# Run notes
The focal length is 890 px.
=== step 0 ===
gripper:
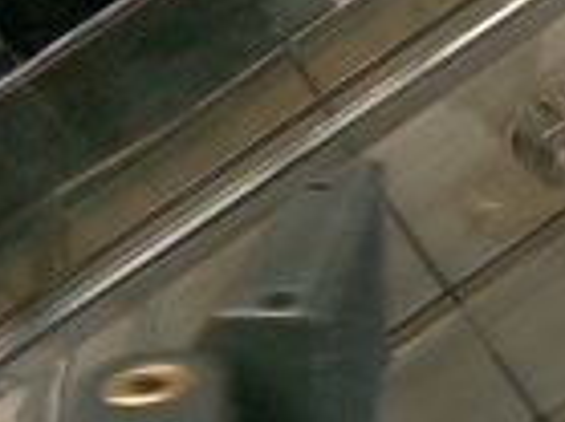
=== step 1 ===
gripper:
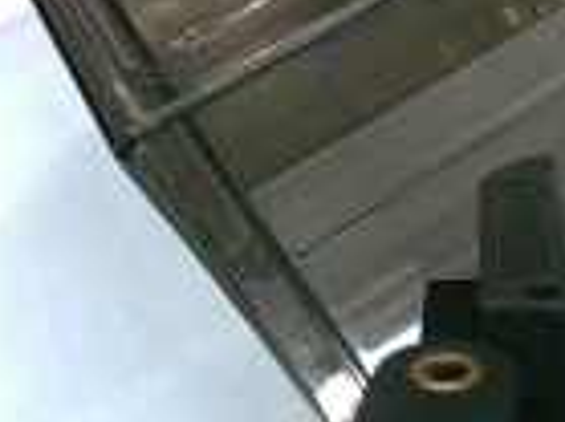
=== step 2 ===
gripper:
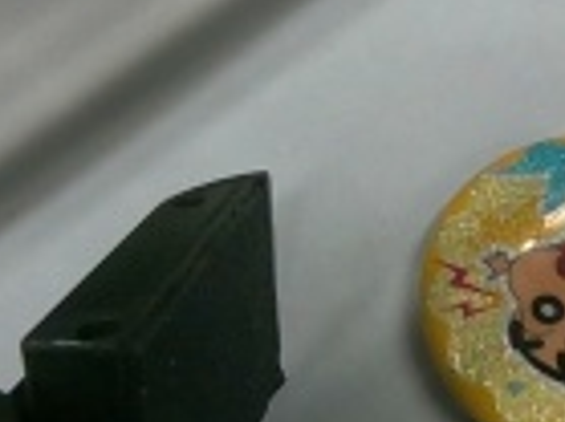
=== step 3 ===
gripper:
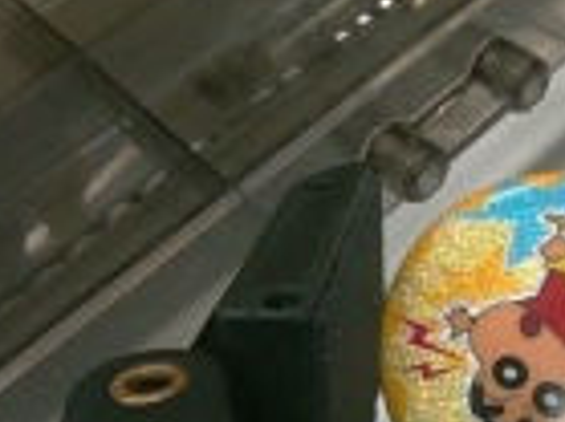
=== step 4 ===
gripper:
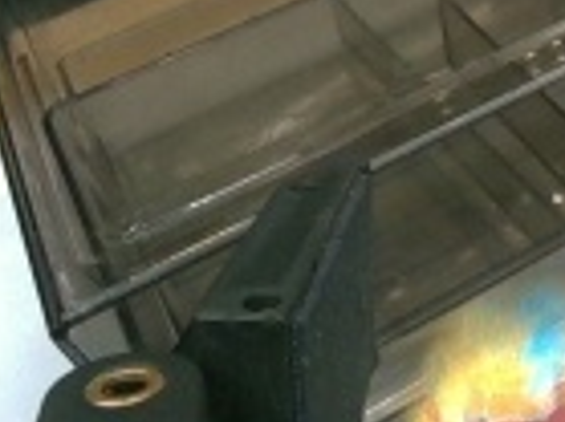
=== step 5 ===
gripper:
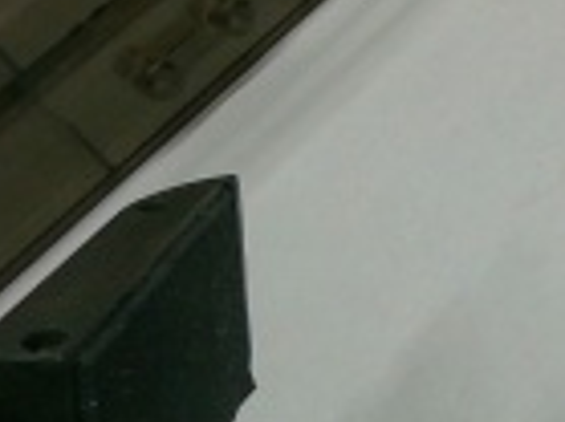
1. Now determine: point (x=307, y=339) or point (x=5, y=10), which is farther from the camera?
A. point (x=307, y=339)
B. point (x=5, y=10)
B. point (x=5, y=10)
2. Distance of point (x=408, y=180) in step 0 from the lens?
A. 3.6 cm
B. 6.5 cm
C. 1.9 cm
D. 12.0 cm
D. 12.0 cm
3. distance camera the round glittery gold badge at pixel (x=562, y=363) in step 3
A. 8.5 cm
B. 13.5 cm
A. 8.5 cm
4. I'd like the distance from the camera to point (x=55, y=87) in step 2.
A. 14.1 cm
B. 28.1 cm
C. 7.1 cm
A. 14.1 cm
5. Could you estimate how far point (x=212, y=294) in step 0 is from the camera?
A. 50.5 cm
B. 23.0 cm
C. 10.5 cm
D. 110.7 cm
C. 10.5 cm
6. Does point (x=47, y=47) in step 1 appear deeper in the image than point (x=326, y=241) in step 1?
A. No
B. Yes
B. Yes
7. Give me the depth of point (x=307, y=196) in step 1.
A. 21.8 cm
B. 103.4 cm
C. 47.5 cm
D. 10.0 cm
A. 21.8 cm
